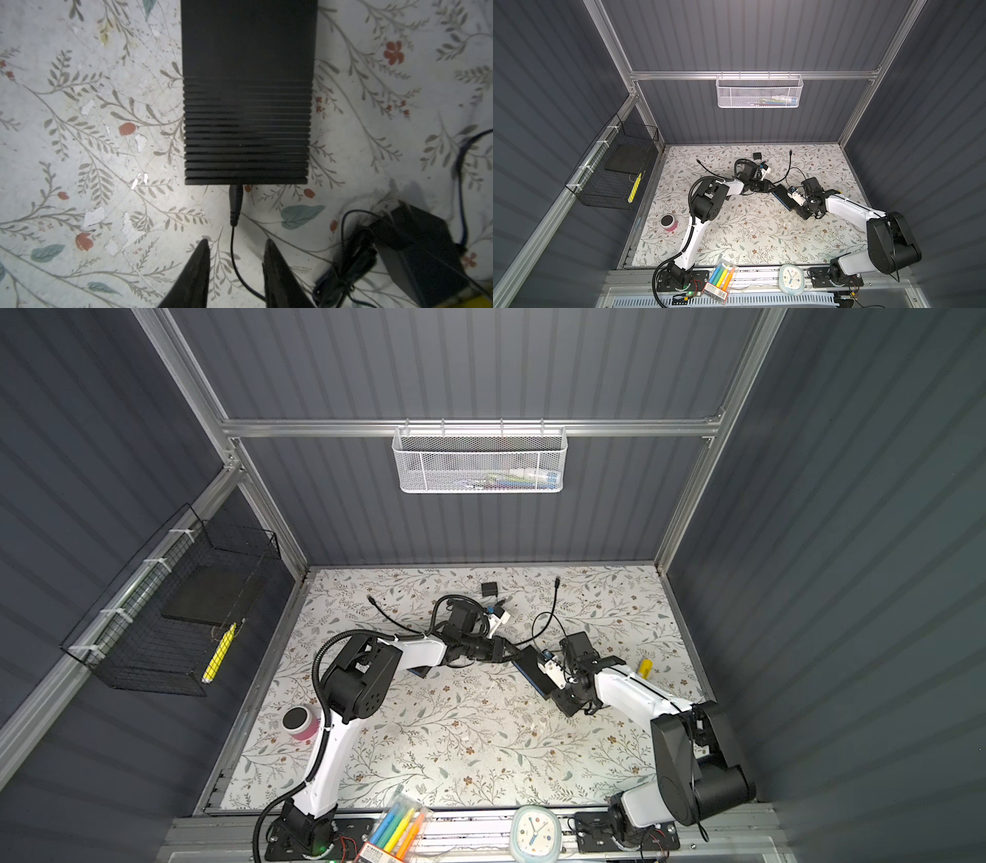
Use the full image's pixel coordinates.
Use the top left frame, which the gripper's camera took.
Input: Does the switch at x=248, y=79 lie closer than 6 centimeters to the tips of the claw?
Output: No
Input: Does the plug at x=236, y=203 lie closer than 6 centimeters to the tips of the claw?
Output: Yes
